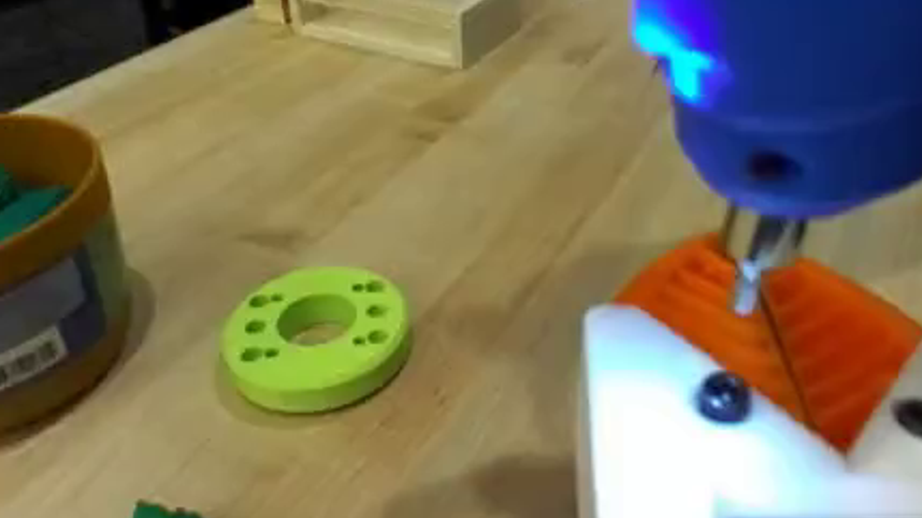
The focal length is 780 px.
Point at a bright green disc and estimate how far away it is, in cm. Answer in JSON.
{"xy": [319, 329], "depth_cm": 40.0}
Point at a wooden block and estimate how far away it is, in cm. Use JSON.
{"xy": [422, 9], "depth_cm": 68.5}
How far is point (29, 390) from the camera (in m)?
0.34
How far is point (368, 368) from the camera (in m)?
0.36
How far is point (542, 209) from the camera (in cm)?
50.3
